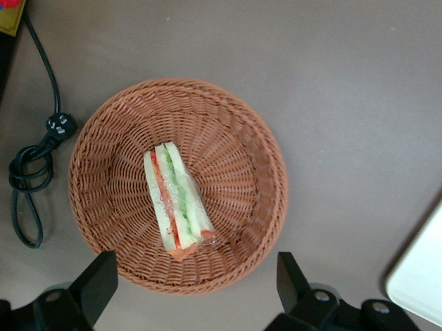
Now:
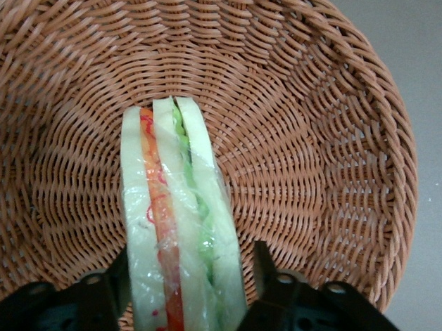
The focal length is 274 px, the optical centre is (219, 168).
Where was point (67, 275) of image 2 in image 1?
[137, 236]
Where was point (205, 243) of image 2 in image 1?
[182, 204]
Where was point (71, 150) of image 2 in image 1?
[124, 177]
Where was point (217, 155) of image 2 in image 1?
[191, 164]
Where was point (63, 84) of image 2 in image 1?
[114, 146]
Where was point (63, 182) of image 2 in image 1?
[125, 192]
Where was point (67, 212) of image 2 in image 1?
[130, 206]
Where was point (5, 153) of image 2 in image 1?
[98, 184]
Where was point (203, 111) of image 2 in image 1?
[181, 143]
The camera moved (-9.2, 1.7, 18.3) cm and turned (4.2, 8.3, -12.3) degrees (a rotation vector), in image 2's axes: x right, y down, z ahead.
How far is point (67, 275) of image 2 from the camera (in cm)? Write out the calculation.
Same point in image 1: (137, 236)
Lens distortion: small
Without the rotation = (137, 236) rotated by (-4.2, -8.3, 12.3) degrees = (73, 237)
Shift in y = 237 − 275 = -38 px
Pixels from centre = 237 − 168 = 69 px
Depth = (focal length × move down − pixels from centre × move ahead) ÷ shift = (274 × 1.7 − 69 × 18.3) ÷ (-38) = (465.8 − 1262.7) ÷ (-38) = -796.9 ÷ (-38) = 21.0 cm
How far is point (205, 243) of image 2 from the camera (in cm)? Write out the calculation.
Same point in image 1: (182, 204)
Lens distortion: small
Without the rotation = (182, 204) rotated by (-4.2, -8.3, 12.3) degrees = (131, 213)
Shift in x = 131 − 205 = -74 px
Pixels from centre = 131 − 219 = -88 px
Depth = (focal length × move right − pixels from centre × move ahead) ÷ shift = (274 × (-9.2) − (-88) × 18.3) ÷ (-74) = (-2520.8 − (-1610.4)) ÷ (-74) = -910.4 ÷ (-74) = 12.3 cm
